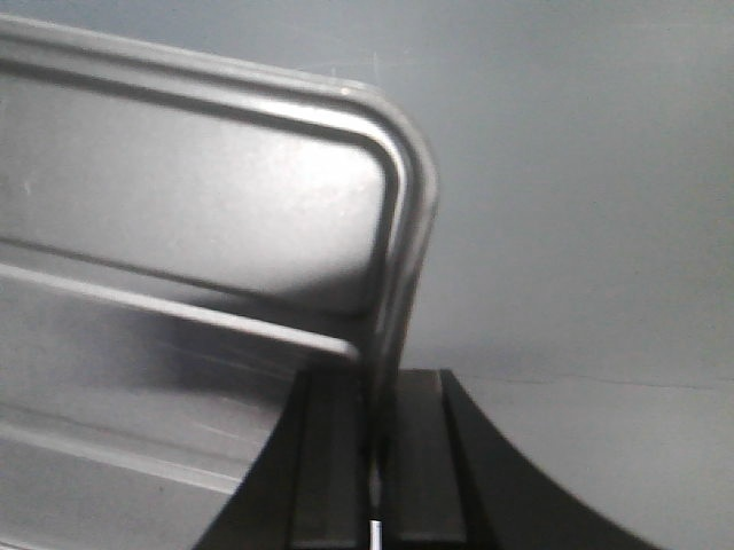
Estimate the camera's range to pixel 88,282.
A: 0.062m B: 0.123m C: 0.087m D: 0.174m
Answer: B
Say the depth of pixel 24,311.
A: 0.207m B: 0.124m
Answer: B
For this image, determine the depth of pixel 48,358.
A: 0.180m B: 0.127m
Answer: B
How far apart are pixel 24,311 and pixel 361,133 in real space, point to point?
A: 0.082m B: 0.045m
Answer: A
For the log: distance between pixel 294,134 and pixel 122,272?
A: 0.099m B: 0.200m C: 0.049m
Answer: C
